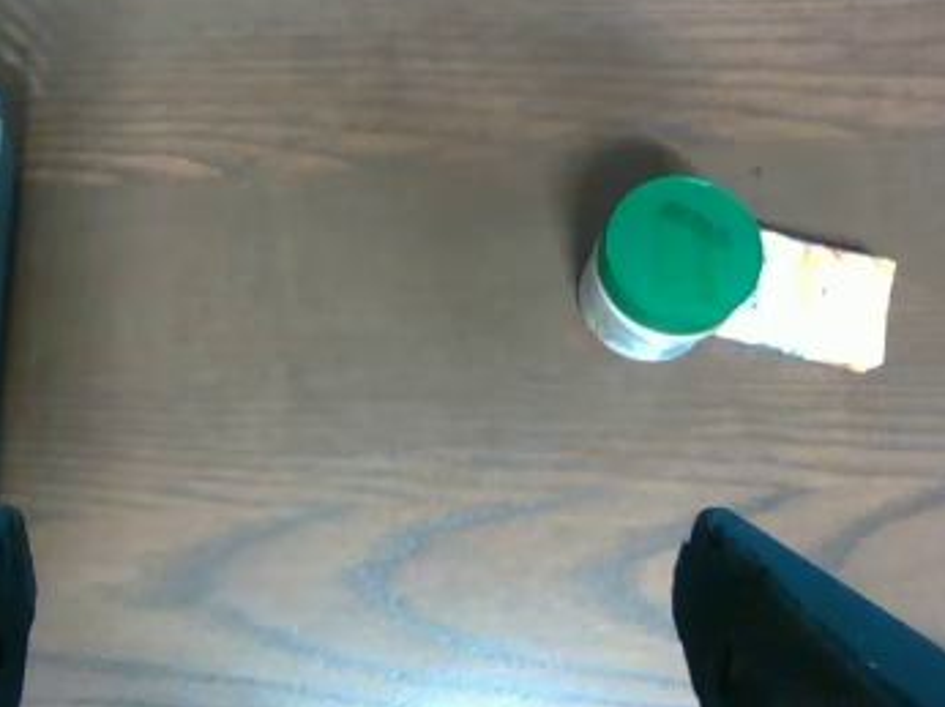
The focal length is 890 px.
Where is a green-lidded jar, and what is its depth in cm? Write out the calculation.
Location: (673, 271)
Edge pixels: (614, 214), (722, 322)
Apparent span = √((722 - 614)² + (322 - 214)²) = 153 px
Real span ≈ 6.2 cm
Distance from the camera = focal length × real span / apparent span = 890 × 6.2 / 153 = 36.1 cm
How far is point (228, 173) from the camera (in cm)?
49.6
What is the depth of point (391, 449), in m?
0.442
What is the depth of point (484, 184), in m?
0.479
